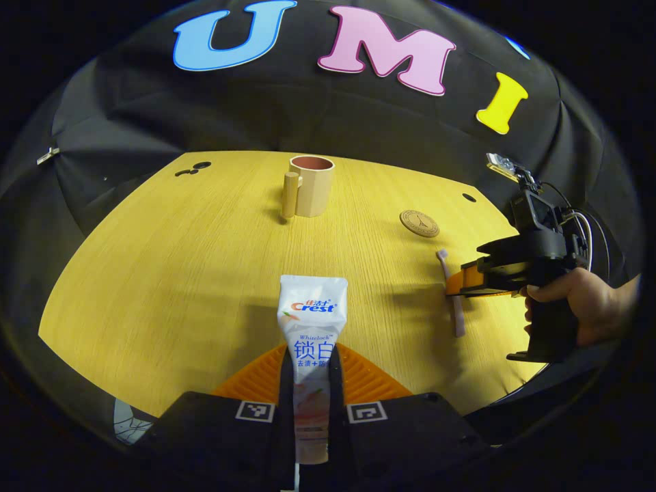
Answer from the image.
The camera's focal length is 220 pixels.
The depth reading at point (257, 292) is 24.7 cm.
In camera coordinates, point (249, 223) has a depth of 33.9 cm.
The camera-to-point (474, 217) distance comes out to 51.0 cm.
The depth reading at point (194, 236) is 29.6 cm.
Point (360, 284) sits 28.6 cm from the camera.
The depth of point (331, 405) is 7.2 cm.
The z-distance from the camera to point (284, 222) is 35.7 cm.
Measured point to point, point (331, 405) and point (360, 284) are 21.9 cm apart.
